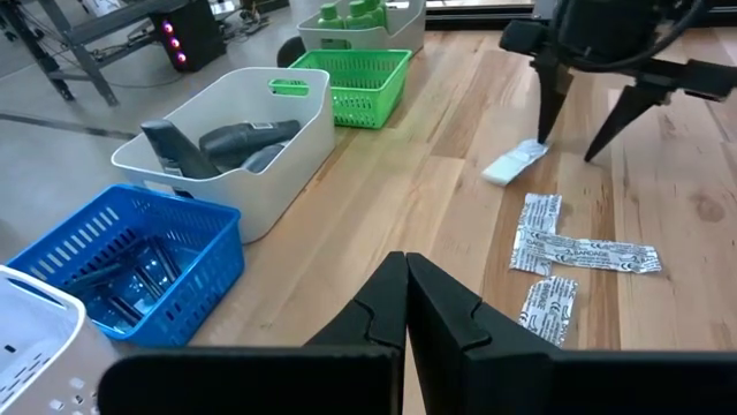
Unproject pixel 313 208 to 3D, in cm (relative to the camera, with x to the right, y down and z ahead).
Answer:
(-5.5, -0.2, 36.2)

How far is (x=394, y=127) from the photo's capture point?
0.451 metres

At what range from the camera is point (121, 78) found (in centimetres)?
341.9

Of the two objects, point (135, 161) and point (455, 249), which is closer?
point (455, 249)

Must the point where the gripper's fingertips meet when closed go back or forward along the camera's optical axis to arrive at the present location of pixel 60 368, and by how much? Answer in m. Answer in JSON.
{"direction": "forward", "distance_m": 0.068}

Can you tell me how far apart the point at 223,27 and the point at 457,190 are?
14.526 feet

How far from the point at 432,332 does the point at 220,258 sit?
0.771ft

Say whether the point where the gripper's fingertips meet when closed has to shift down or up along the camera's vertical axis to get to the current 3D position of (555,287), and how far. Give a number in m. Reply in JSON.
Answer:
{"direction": "down", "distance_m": 0.034}

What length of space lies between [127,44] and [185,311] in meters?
3.975

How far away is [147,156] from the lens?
0.353 meters

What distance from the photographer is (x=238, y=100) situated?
44.7cm

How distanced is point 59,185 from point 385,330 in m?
2.826

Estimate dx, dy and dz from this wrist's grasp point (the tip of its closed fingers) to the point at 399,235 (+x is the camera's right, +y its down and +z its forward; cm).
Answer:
(1.4, 0.2, 21.0)

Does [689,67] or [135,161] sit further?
[135,161]

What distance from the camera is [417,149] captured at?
40.9 cm

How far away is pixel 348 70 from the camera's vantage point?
1.708ft

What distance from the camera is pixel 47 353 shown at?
27.5cm

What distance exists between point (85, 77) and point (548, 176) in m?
3.718

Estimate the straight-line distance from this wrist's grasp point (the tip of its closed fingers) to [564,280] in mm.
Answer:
198

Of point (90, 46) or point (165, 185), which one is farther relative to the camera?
point (90, 46)

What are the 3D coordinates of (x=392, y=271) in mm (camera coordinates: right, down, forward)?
(5, 15, 91)

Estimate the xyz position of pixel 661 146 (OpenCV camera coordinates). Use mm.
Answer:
(279, -61, 354)

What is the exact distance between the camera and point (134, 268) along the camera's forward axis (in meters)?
0.322

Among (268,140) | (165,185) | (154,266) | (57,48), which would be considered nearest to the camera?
(165,185)

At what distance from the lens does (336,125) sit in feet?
1.549

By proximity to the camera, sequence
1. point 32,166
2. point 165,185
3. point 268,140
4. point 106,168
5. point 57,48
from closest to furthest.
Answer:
1. point 165,185
2. point 268,140
3. point 106,168
4. point 32,166
5. point 57,48

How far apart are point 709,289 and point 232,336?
1.074 feet
